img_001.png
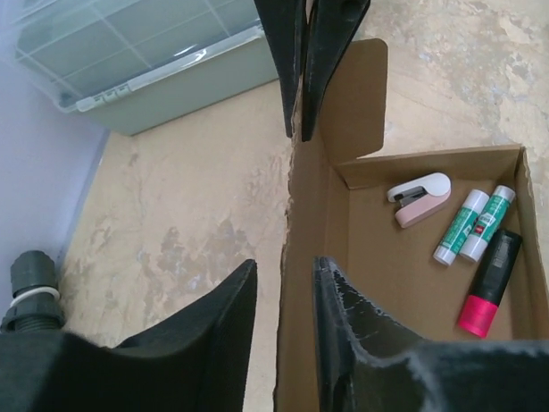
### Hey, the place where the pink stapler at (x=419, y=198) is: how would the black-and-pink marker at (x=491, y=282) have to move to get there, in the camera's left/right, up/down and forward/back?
2.2 inches left; 3.1 inches up; 1.8 inches forward

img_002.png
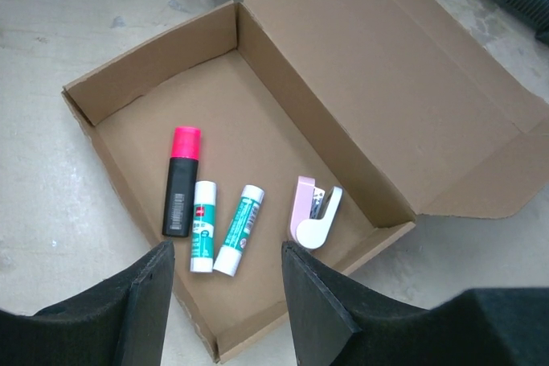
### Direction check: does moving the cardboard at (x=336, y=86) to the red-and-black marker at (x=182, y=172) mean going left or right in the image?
left

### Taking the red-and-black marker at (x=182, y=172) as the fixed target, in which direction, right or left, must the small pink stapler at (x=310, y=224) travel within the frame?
left

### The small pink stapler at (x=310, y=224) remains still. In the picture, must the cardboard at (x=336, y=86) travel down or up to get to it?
down

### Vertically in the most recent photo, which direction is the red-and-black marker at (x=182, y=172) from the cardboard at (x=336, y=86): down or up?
down

